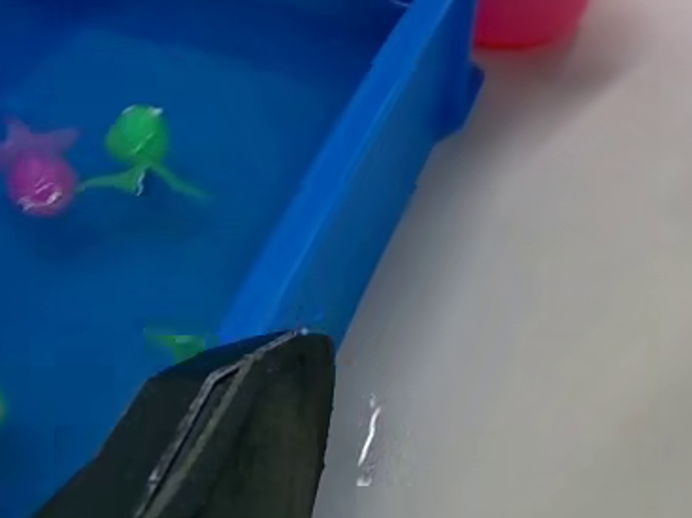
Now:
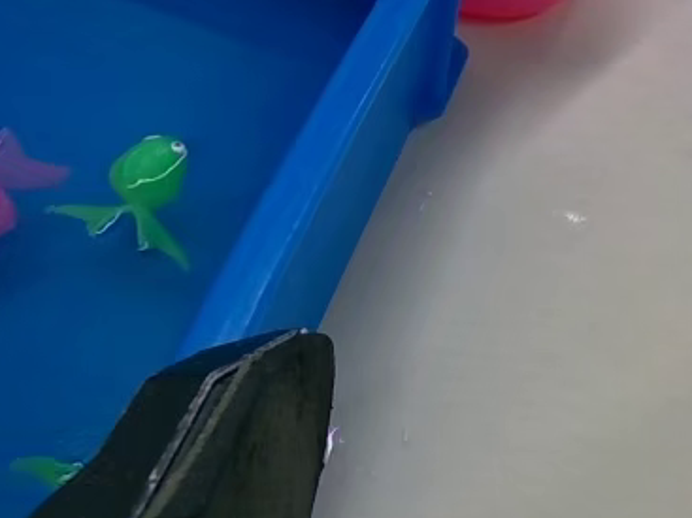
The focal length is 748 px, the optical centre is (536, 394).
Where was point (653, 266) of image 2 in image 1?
[662, 261]
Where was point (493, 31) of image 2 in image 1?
[506, 56]
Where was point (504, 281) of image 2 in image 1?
[521, 278]
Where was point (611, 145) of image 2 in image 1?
[620, 154]
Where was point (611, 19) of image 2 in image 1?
[617, 42]
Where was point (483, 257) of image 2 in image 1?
[501, 257]
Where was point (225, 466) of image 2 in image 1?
on the gripper
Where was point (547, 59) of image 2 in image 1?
[558, 80]
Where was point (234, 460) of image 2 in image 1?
on the gripper
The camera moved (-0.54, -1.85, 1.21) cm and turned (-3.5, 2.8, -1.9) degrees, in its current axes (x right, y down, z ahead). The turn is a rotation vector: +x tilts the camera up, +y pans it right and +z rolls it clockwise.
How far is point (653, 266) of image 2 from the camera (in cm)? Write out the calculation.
In image 1: (662, 261)
Lens distortion: small
Without the rotation = (662, 261) rotated by (3.5, -2.8, 1.9) degrees = (631, 218)
Disparity in y = 218 - 266 = -48 px
Pixels from centre = 218 - 394 = -176 px
Depth = (focal length * move down - pixels from centre * move ahead) / disparity = (748 * (-1.85) - (-176) * 1.21) / (-48) = (-1383.8 - (-212.96)) / (-48) = -1170.84 / (-48) = 24.4 cm
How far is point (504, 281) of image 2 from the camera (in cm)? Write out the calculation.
In image 1: (521, 278)
Lens distortion: small
Without the rotation = (521, 278) rotated by (3.5, -2.8, 1.9) degrees = (489, 229)
Disparity in y = 229 - 281 = -52 px
Pixels from centre = 229 - 394 = -165 px
Depth = (focal length * move down - pixels from centre * move ahead) / disparity = (748 * (-1.85) - (-165) * 1.21) / (-52) = (-1383.8 - (-199.65)) / (-52) = -1184.15 / (-52) = 22.8 cm
